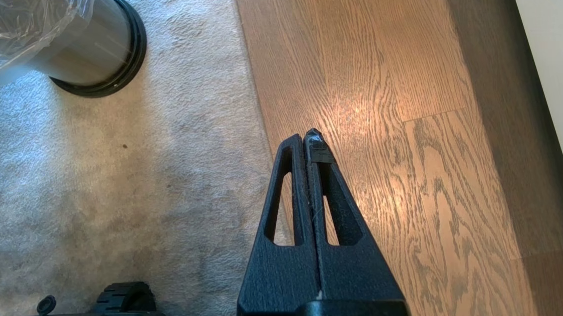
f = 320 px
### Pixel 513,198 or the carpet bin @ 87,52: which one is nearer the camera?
That's the carpet bin @ 87,52.

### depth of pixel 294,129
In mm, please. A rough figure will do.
Somewhere near 631 mm.

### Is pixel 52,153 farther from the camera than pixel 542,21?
Yep.

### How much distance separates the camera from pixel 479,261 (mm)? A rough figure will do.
Roughly 625 mm from the viewpoint.

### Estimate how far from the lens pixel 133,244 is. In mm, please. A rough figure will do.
648 mm, roughly.

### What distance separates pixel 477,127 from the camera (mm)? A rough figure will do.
Approximately 633 mm.

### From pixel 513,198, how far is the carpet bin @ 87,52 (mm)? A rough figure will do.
I get 838 mm.

